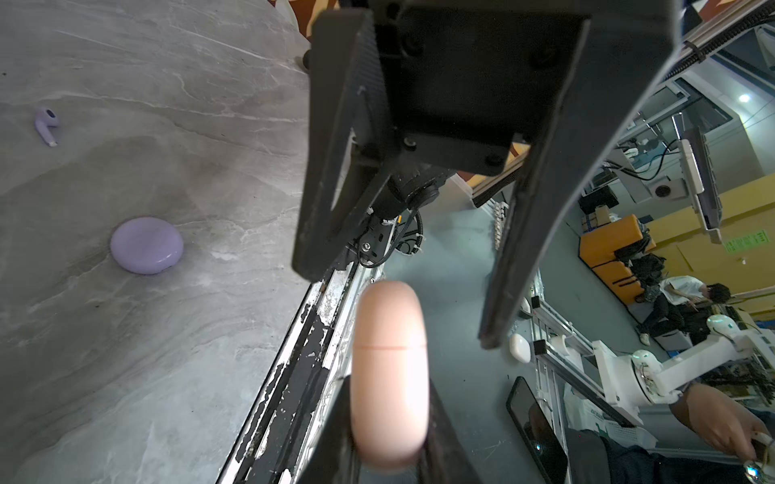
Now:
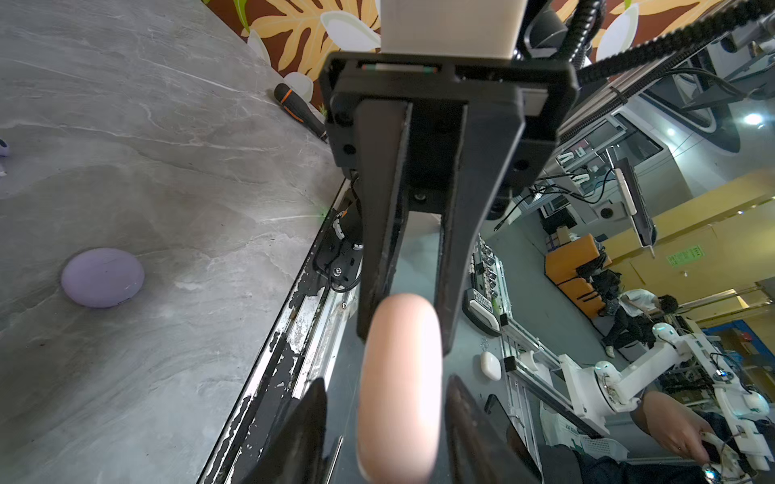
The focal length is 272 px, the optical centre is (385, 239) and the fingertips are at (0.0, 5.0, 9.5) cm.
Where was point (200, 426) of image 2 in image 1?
[238, 388]
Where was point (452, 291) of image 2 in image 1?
[519, 272]
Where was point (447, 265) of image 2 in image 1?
[518, 240]
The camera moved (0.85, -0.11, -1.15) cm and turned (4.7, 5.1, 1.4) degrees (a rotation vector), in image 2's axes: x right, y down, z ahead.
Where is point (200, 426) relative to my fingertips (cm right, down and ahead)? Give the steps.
In image 1: (238, 388)
Lens distortion: small
Corrected for the turn = (238, 388) rotated by (-4.7, -5.1, -1.4) degrees = (200, 432)
Disparity in y = 432 - 426 = 6 px, too small to triangulate
Estimated depth ≈ 24.1 cm
Right of the camera ≈ -16.4 cm
Down from the camera ≈ 15.5 cm
Offset = (right, down, depth) - fingertips = (-16.4, 15.5, 24.1) - (0.0, 5.0, 9.5) = (-16.4, 10.5, 14.6) cm
Would closing now pinch that exact spot? no
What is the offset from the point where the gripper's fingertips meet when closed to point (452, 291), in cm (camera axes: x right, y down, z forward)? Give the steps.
In image 1: (519, 272)
Lens distortion: small
Corrected for the turn = (519, 272) rotated by (-4.7, -5.1, -1.4) degrees = (493, 290)
Disparity in x = 493 - 452 = 41 px
Pixels from centre = 493 - 385 = 108 px
Depth = (focal length · move right - pixels from centre · move ahead) / disparity = (272 · 0.85 - 108 · (-1.15)) / 41 = (231.2 - (-124.2)) / 41 = 355.4 / 41 = 8.7 cm
Right of the camera ≈ 2.1 cm
Down from the camera ≈ 1.5 cm
Offset = (right, down, depth) - fingertips = (2.1, 1.5, 8.7) - (0.0, 5.0, 9.5) = (2.1, -3.5, -0.8) cm
Would closing now pinch that exact spot? no
